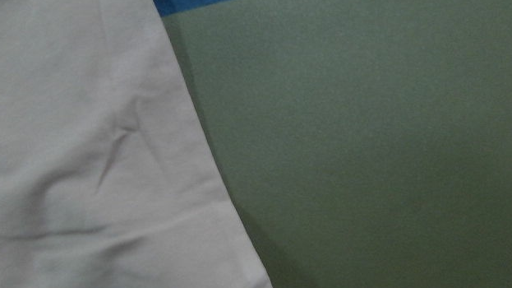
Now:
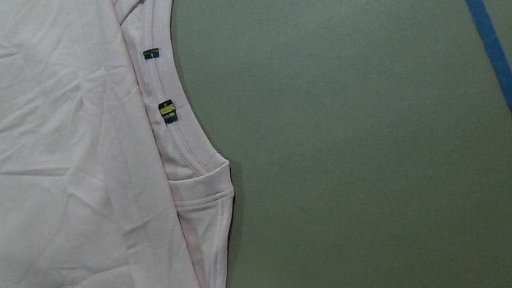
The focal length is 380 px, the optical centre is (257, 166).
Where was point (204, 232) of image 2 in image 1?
out of view
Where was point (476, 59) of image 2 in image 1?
out of view
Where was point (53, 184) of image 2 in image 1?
out of view
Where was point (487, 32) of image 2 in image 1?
out of view
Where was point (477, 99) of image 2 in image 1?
out of view
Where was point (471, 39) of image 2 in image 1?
out of view
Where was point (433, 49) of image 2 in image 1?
out of view
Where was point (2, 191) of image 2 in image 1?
out of view
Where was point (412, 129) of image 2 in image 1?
out of view
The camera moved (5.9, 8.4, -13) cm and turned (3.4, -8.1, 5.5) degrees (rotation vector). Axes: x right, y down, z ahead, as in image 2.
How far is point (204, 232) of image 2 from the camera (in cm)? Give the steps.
Match in image 1: out of view, so can't triangulate
Estimated depth ≈ 27.9 cm
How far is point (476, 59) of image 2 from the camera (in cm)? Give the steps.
Match in image 1: out of view, so can't triangulate
Estimated depth ≈ 25.0 cm
